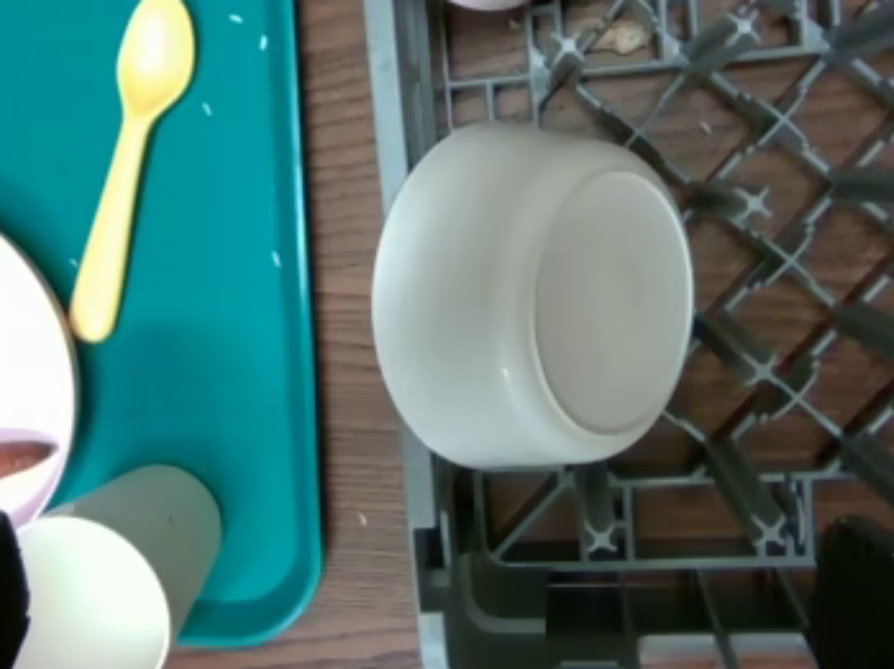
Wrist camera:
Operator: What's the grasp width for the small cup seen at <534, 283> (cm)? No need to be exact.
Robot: About 10 cm, judging by the image.
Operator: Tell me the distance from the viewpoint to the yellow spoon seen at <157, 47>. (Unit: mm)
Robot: Estimated at 355 mm.
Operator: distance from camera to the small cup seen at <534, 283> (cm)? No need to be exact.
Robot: It's about 23 cm away.
